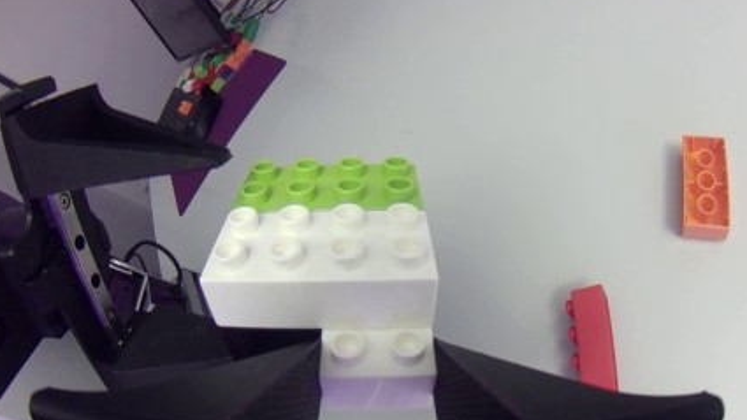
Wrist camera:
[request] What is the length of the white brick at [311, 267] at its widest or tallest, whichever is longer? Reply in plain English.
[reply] Estimated 64 mm.
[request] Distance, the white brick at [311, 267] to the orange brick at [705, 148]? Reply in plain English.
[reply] My estimate is 247 mm.
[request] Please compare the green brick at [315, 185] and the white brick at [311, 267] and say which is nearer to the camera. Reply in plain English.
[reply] The white brick is nearer.
